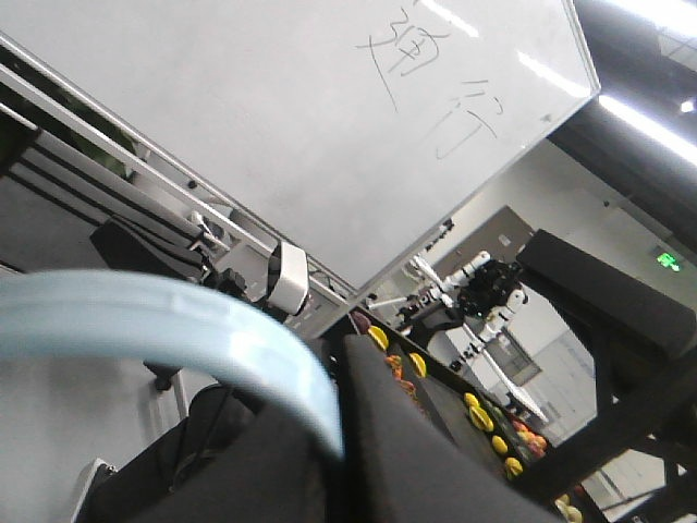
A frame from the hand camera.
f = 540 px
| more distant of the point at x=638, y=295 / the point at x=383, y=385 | The point at x=638, y=295. |
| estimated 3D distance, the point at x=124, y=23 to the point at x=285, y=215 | 53.5 cm. |
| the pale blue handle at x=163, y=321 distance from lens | 6.2 cm. |
